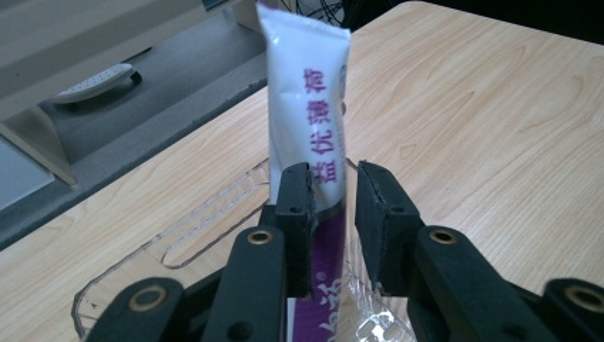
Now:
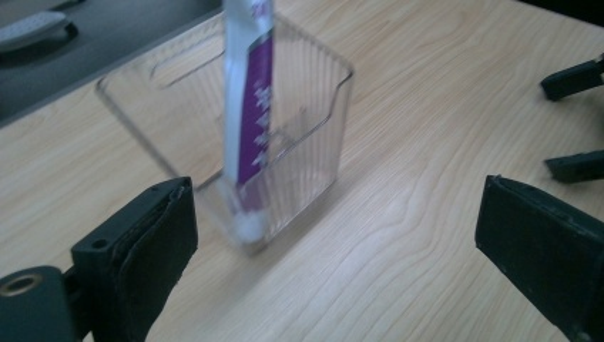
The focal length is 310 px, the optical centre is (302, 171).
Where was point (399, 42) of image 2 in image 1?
[492, 122]
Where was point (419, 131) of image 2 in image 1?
[543, 272]
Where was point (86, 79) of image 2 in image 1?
[145, 123]
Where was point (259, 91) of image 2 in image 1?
[324, 287]
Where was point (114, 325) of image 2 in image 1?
on the gripper
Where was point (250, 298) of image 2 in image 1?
out of view
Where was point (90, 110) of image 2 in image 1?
[120, 212]
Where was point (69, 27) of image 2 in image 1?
[134, 76]
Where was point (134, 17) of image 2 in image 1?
[191, 63]
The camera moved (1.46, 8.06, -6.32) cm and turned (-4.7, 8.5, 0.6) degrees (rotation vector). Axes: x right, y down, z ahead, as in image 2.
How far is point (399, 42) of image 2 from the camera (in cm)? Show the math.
In image 1: (492, 122)
Lens distortion: small
Corrected for the turn = (492, 122) rotated by (4.7, -8.5, -0.6) degrees = (435, 99)
Disparity in y = 99 − 42 = 57 px
Pixels from centre = 99 − 171 = -72 px
Depth = (focal length × move down − pixels from centre × move ahead) / disparity = (310 × 8.06 − (-72) × (-6.32)) / 57 = (2498.6 − 455.04) / 57 = 2043.56 / 57 = 35.9 cm
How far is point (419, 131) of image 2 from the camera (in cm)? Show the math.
In image 1: (543, 272)
Lens distortion: small
Corrected for the turn = (543, 272) rotated by (4.7, -8.5, -0.6) degrees = (473, 235)
Disparity in y = 235 − 131 = 104 px
Pixels from centre = 235 − 171 = 64 px
Depth = (focal length × move down − pixels from centre × move ahead) / disparity = (310 × 8.06 − 64 × (-6.32)) / 104 = (2498.6 − (-404.48)) / 104 = 2903.08 / 104 = 27.9 cm
